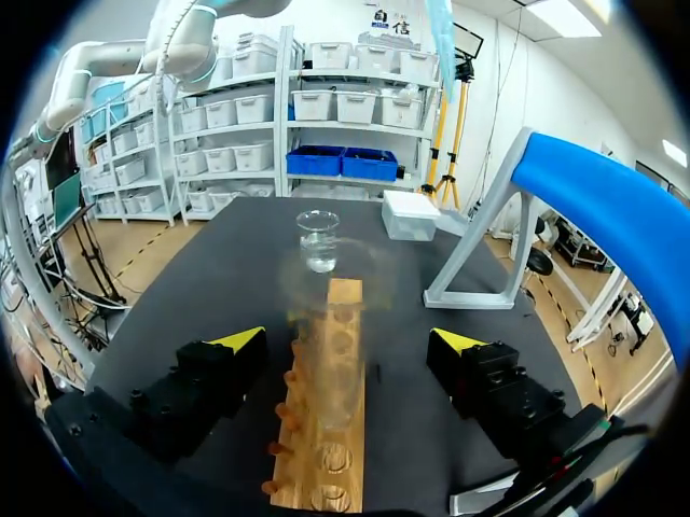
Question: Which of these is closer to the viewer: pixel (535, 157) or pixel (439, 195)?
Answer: pixel (535, 157)

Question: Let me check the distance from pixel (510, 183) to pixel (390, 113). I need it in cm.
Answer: 149cm

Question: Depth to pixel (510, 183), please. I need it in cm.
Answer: 20cm

